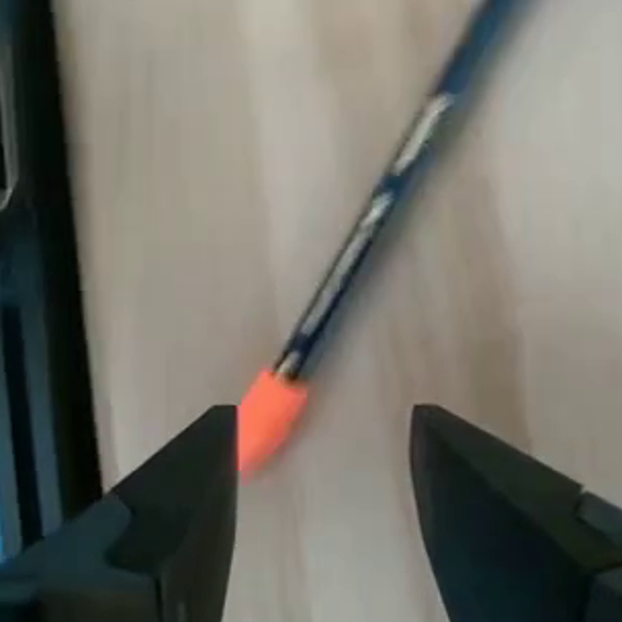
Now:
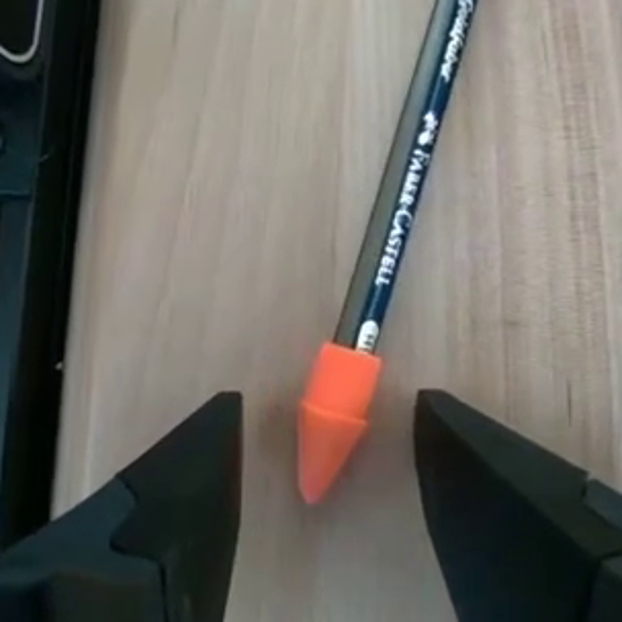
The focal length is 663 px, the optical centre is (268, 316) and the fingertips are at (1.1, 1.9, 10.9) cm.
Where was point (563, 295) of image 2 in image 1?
[465, 311]
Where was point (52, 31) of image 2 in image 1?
[25, 173]
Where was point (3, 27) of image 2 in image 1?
out of view
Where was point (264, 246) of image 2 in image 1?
[221, 297]
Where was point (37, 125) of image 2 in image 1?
[33, 238]
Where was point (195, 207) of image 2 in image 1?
[162, 276]
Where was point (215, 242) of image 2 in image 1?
[183, 301]
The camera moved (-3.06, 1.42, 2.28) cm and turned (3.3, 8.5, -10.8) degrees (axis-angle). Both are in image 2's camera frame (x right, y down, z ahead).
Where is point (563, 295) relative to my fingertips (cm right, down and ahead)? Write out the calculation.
In image 1: (465, 311)
Lens distortion: small
Corrected for the turn = (465, 311) rotated by (-3.3, -8.5, 10.8) degrees = (357, 375)
Disparity in x = 357 - 563 = -206 px
Pixels from centre = 357 - 268 = 89 px
Depth = (focal length × move right - pixels from centre × move ahead) / disparity = (663 × (-3.06) - 89 × 2.28) / (-206) = (-2028.78 - 202.92) / (-206) = -2231.7 / (-206) = 10.8 cm
Right of the camera = (x - centre x) × depth / focal length = (563 - 268) × 10.8 / 663 = 4.8 cm
Down from the camera = (y - centre y) × depth / focal length = (295 - 316) × 10.8 / 663 = -0.3 cm
From the fingertips = (right, down, depth) - fingertips = (4.8, -0.3, 10.8) - (1.1, 1.9, 10.9) = (3.7, -2.2, -0.1) cm
Between the fingers? no
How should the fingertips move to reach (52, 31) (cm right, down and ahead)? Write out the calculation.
In image 1: (25, 173)
Lens distortion: small
Corrected for the turn = (25, 173) rotated by (-3.3, -8.5, 10.8) degrees = (-59, 150)
Disparity in y = 150 - 31 = 119 px
Pixels from centre = 150 - 316 = -166 px
Depth = (focal length × move down - pixels from centre × move ahead) / disparity = (663 × 1.42 - (-166) × 2.28) / 119 = (941.46 - (-378.48)) / 119 = 1319.94 / 119 = 11.1 cm
Right of the camera = (x - centre x) × depth / focal length = (52 - 268) × 11.1 / 663 = -3.6 cm
Down from the camera = (y - centre y) × depth / focal length = (31 - 316) × 11.1 / 663 = -4.8 cm
From the fingertips = (right, down, depth) - fingertips = (-3.6, -4.8, 11.1) - (1.1, 1.9, 10.9) = (-4.7, -6.7, 0.2) cm
Between the fingers? no
